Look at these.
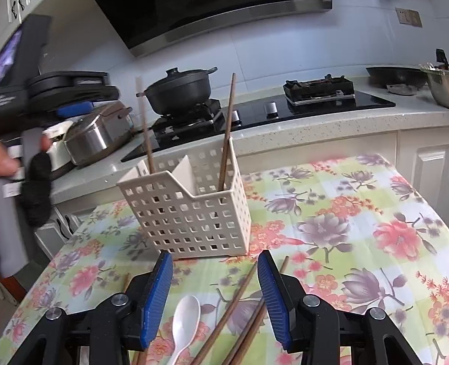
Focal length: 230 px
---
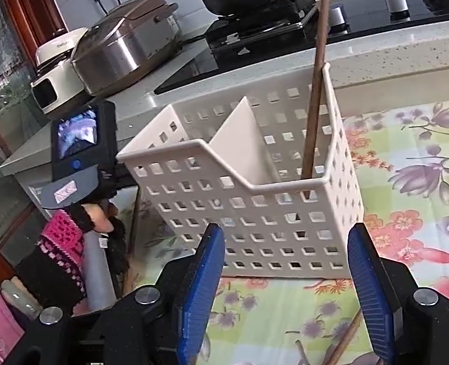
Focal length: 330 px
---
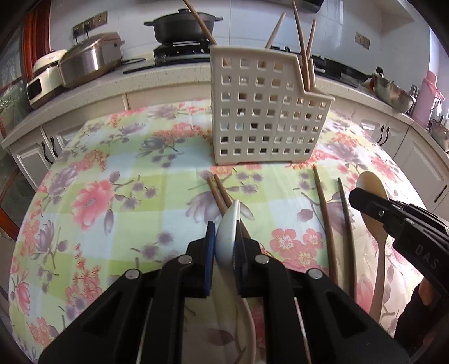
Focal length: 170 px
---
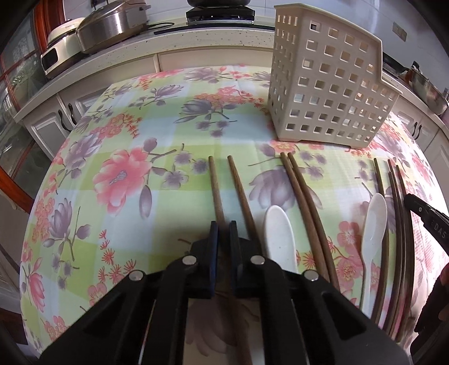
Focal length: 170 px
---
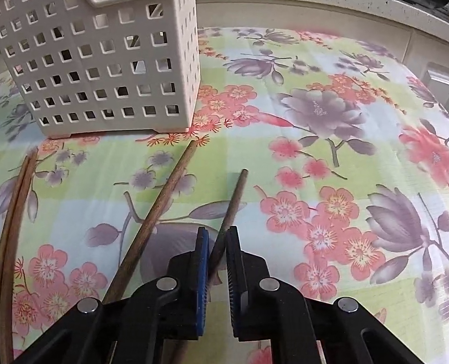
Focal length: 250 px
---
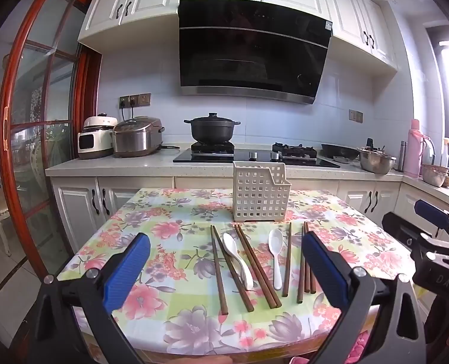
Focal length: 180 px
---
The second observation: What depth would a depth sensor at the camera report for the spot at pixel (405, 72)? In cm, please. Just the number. 34.5
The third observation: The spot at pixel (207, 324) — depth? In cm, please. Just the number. 10.3
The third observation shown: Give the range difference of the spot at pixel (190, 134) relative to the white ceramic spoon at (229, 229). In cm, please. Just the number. 17.8
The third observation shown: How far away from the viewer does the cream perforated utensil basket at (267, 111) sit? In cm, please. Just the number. 17.5
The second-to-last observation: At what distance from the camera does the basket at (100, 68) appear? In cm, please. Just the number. 13.9
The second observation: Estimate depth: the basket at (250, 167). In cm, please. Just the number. 25.5
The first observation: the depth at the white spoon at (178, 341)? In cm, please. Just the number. 20.4
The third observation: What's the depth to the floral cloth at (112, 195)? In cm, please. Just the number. 18.9
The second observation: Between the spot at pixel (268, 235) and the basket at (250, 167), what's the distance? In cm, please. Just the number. 5.4
